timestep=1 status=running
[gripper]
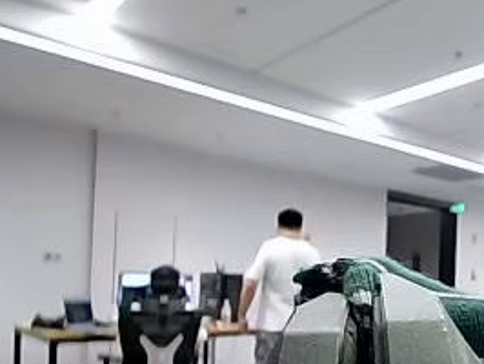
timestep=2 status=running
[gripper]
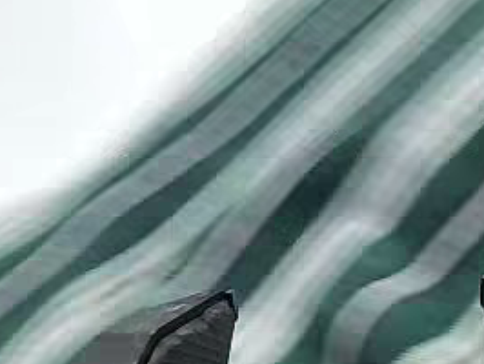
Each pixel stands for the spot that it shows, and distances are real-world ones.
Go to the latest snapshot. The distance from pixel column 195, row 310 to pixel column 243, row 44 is 139 mm.
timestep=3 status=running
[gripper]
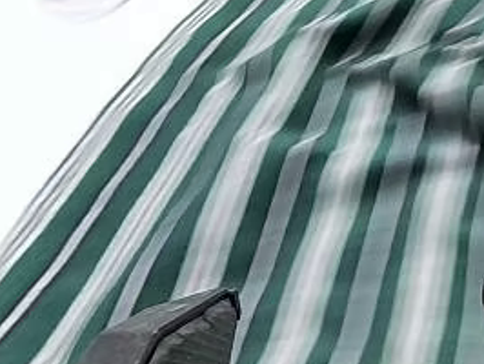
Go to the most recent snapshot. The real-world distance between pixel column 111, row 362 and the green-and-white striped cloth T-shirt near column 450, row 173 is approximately 179 mm.
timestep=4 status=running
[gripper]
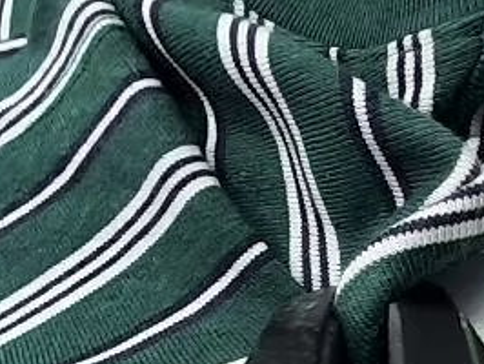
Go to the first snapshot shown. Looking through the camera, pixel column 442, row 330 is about 69 mm away.
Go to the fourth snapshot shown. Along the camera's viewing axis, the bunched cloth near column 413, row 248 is 77 mm out.
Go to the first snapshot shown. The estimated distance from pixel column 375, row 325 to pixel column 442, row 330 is 9 mm.
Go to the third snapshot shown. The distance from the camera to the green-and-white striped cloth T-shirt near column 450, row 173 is 216 mm.
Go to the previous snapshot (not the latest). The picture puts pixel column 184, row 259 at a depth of 218 mm.
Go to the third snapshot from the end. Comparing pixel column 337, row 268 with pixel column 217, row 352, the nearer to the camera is pixel column 217, row 352.
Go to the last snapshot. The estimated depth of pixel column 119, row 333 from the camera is 109 mm.
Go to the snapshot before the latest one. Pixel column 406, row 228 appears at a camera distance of 203 mm.
